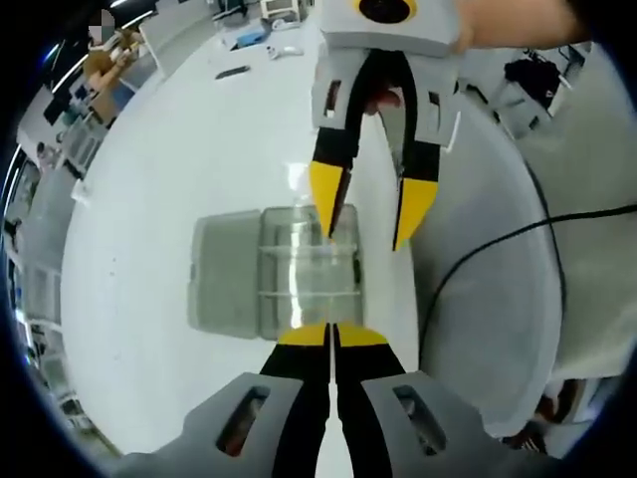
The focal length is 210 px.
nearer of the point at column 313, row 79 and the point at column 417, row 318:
The point at column 417, row 318.
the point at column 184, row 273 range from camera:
0.28 metres.
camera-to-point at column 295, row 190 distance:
0.32 metres.
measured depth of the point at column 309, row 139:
0.36 metres.
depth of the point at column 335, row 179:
0.13 metres.
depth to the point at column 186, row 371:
0.22 metres.
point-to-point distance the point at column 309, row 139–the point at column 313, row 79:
0.23 metres.
